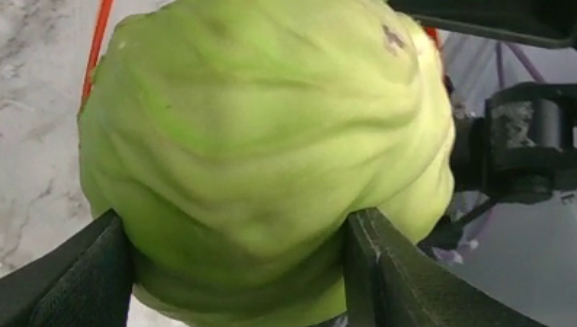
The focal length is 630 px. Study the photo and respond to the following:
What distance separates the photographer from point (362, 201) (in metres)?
0.14

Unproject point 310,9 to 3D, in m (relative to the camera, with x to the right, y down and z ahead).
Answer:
(0.004, -0.032, 0.129)

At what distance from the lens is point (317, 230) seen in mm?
130

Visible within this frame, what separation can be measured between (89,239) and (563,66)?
780 millimetres

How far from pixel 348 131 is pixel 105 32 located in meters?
0.26

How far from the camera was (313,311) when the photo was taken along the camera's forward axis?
0.486 ft

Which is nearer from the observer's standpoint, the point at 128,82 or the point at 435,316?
the point at 435,316

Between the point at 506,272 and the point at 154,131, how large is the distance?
2.084 ft

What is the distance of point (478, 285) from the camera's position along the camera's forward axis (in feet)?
2.09

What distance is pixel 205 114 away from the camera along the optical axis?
121 mm

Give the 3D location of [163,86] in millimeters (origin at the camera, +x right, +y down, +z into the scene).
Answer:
(-25, -15, 124)

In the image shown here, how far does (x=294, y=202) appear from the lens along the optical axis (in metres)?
0.13

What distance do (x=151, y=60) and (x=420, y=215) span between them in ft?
0.23

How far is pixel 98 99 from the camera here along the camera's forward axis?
0.432 feet

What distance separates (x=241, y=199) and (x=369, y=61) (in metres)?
0.04

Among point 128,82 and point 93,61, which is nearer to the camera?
point 128,82

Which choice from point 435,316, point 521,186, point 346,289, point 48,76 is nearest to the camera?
point 435,316

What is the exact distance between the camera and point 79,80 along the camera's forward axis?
331mm

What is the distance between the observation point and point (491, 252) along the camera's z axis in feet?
2.18

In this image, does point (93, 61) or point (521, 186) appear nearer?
point (93, 61)

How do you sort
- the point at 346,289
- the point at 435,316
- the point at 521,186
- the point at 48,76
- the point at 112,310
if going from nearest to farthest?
the point at 435,316 < the point at 112,310 < the point at 346,289 < the point at 48,76 < the point at 521,186

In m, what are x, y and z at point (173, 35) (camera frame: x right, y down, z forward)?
(-0.023, -0.026, 0.127)
